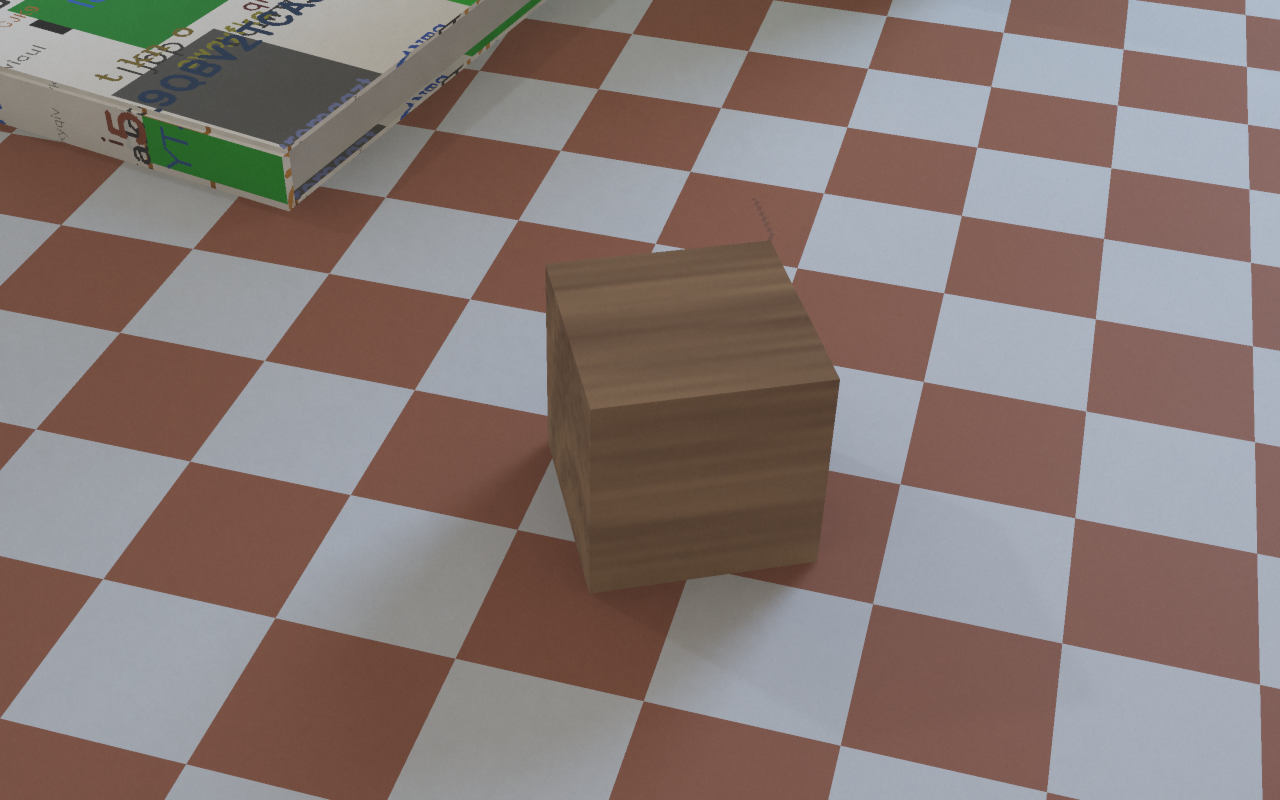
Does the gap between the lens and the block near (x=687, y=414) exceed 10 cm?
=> yes
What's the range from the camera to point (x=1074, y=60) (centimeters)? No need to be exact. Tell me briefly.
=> Depth: 34 cm.
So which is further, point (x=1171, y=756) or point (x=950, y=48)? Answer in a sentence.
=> It's point (x=950, y=48).
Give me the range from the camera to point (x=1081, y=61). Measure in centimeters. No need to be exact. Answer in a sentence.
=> The camera is 34 cm from point (x=1081, y=61).
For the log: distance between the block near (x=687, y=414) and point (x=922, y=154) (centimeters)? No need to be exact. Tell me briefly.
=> About 12 cm apart.
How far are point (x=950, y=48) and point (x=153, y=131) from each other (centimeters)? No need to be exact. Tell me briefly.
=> Close to 16 cm.
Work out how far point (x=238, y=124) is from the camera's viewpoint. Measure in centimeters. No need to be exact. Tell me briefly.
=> Maybe 29 cm.
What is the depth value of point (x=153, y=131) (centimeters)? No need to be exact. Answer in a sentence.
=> Its depth is about 29 cm.
